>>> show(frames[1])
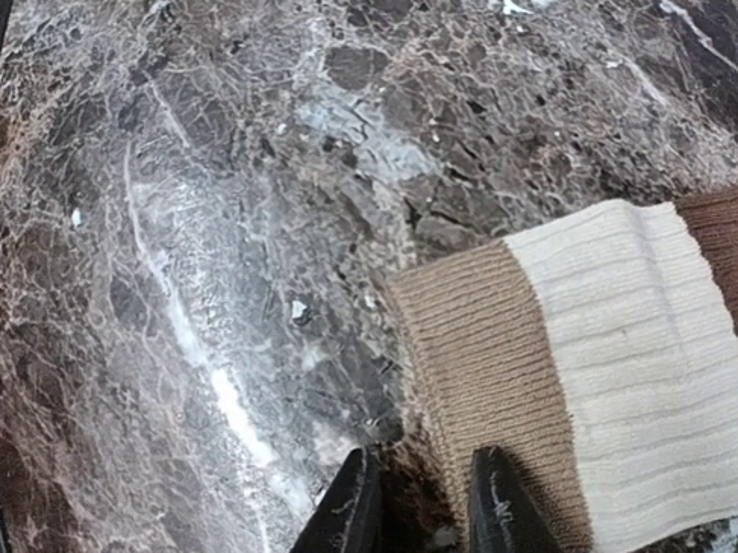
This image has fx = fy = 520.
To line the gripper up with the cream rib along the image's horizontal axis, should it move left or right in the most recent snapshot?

right

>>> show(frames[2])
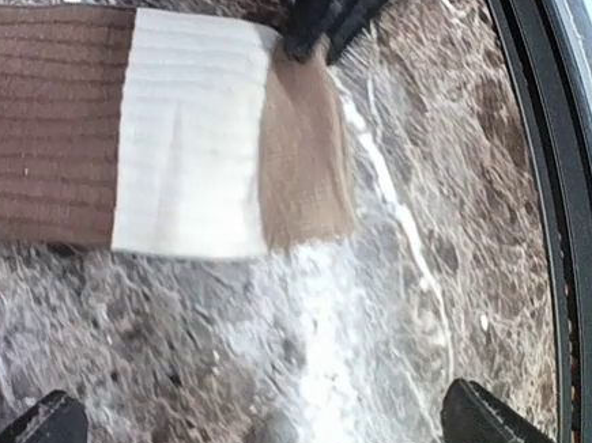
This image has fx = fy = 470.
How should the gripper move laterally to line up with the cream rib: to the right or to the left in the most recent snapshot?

left

